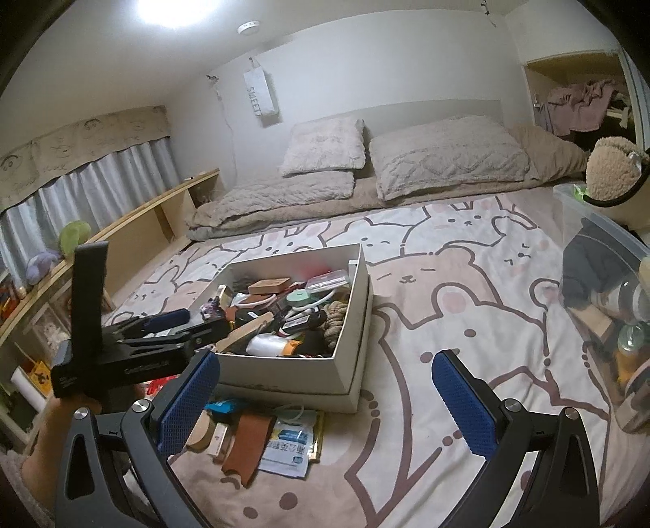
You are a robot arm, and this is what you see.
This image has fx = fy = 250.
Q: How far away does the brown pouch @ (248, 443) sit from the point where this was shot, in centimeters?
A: Somewhere near 26.3 cm.
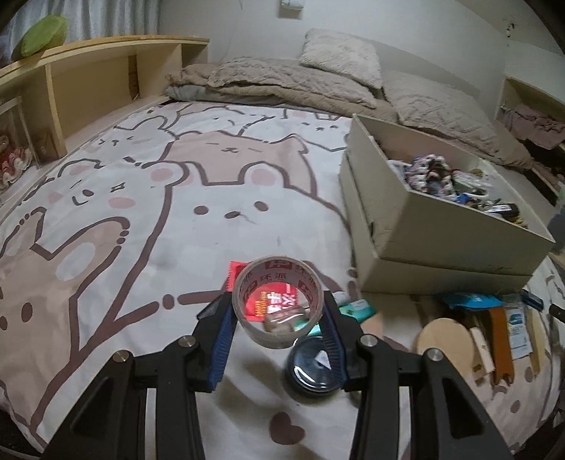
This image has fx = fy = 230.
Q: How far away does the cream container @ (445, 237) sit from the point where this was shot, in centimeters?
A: Somewhere near 16.3 cm.
